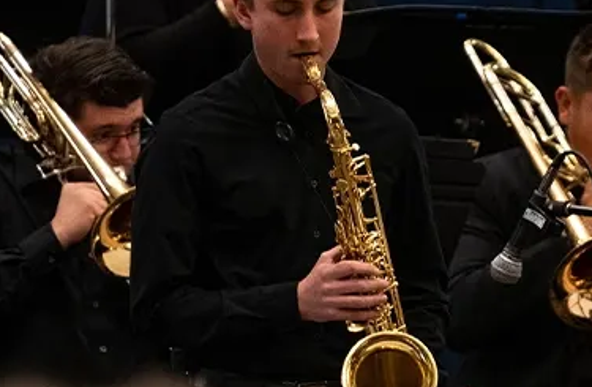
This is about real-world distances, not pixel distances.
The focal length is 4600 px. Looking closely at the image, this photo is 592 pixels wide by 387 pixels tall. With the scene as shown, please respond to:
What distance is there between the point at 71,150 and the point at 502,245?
1.14m

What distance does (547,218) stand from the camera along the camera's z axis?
9.21 m

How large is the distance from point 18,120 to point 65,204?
55 cm

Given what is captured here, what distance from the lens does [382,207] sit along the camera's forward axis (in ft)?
30.1

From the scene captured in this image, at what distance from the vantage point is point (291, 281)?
8896mm

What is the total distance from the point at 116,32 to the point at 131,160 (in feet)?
3.81

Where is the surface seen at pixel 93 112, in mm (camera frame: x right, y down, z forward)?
(-489, -195, 11140)

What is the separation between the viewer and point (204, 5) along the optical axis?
39.6 ft

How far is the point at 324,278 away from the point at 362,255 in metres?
0.38

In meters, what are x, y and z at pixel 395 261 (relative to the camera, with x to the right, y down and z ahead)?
(0.20, 0.14, 9.29)

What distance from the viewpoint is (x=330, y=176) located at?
29.6 ft

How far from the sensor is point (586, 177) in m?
11.4

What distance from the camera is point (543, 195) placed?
9399mm

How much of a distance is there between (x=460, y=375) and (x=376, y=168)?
2969 mm

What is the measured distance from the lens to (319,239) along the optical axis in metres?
9.00

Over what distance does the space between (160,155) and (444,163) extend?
2.57 meters

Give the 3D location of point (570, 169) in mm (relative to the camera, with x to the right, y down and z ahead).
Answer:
(682, -59, 11422)

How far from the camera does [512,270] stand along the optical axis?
370 inches
